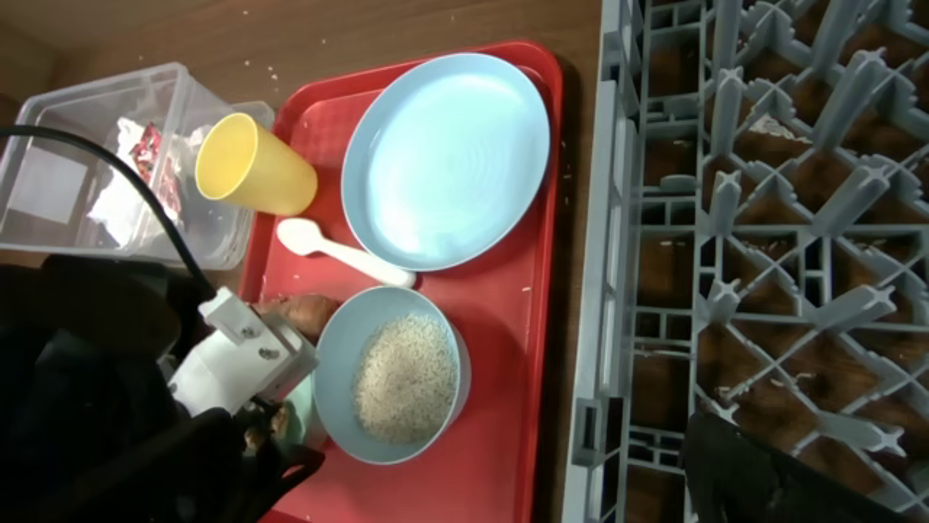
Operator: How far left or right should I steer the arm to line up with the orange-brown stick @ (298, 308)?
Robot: 0.132 meters to the left
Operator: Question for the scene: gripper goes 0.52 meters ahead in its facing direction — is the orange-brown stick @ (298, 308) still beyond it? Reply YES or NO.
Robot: NO
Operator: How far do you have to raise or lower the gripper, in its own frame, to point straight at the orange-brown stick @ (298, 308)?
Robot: 0.123 meters down
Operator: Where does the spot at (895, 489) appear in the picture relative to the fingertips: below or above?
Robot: below
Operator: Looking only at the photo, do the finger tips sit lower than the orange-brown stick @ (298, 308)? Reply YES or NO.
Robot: YES
